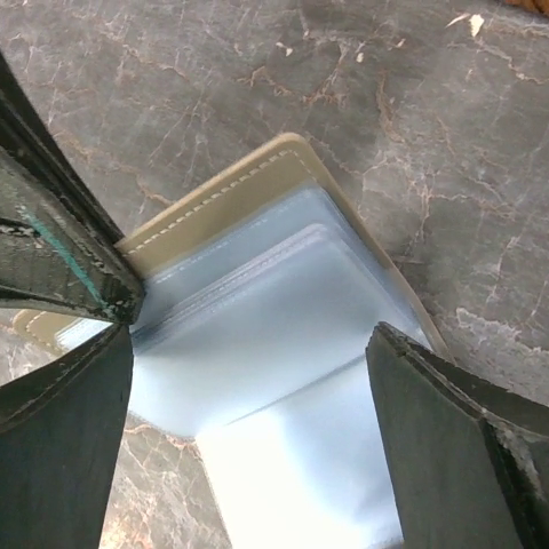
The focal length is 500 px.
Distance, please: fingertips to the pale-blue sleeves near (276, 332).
0.8 centimetres
